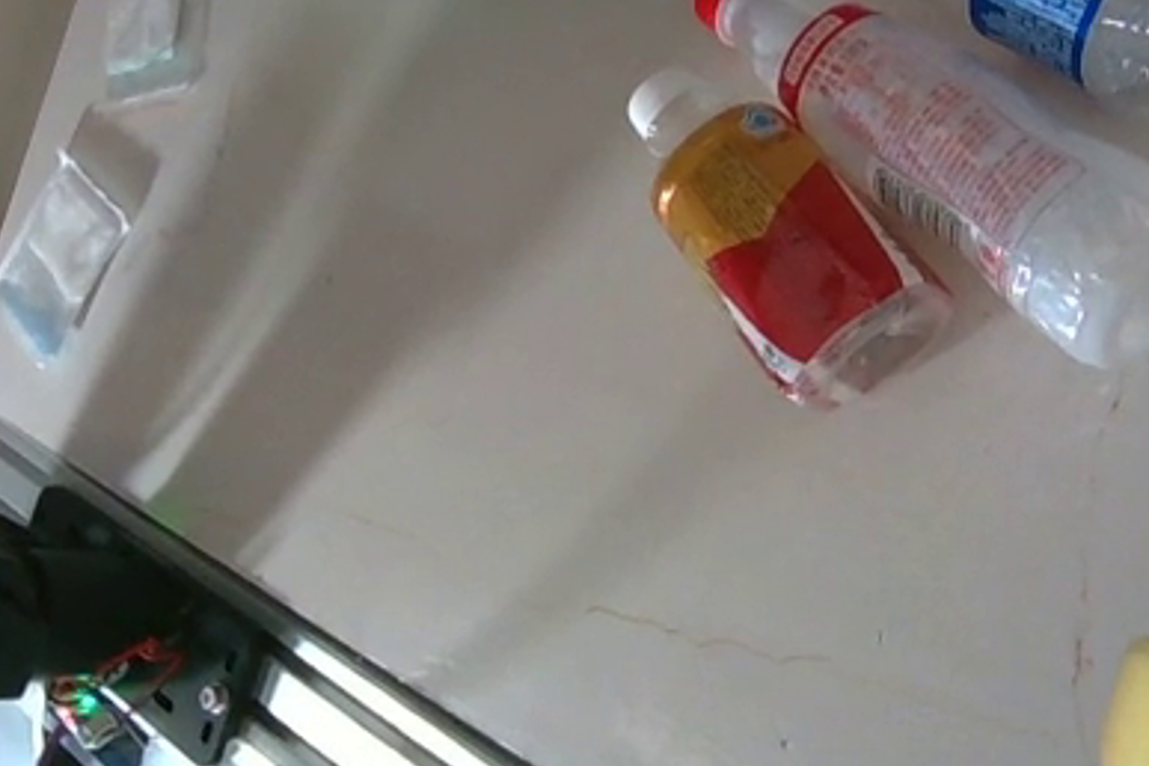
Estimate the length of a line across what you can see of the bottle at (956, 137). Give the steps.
True span ≈ 5.1 cm
Endpoints: (902, 219), (1000, 73)
Apparent span = √((1000 - 902)² + (219 - 73)²) = 176 px
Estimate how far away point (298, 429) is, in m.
0.56
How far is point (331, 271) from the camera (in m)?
0.57
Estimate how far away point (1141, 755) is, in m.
0.09
